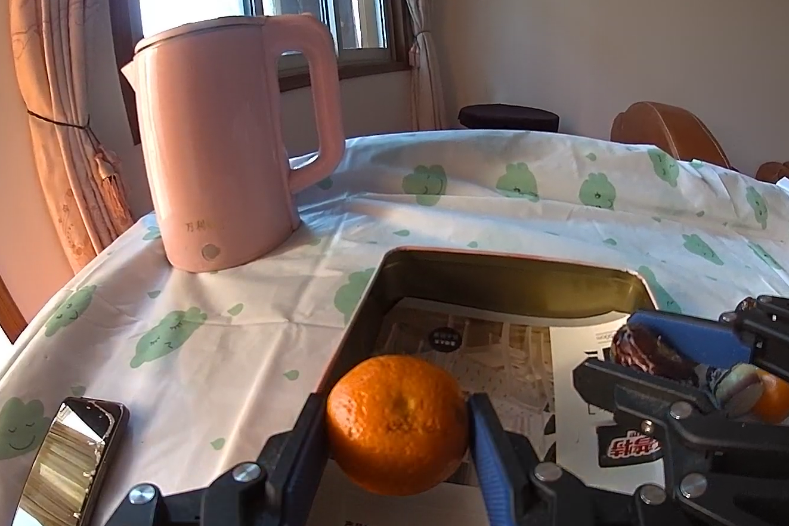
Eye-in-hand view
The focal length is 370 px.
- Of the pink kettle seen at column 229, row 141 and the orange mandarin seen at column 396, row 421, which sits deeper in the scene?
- the pink kettle
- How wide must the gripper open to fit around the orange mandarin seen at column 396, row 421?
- 1.6 inches
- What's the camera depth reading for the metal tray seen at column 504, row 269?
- 7.8 inches
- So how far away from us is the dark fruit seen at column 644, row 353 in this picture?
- 4.1 inches
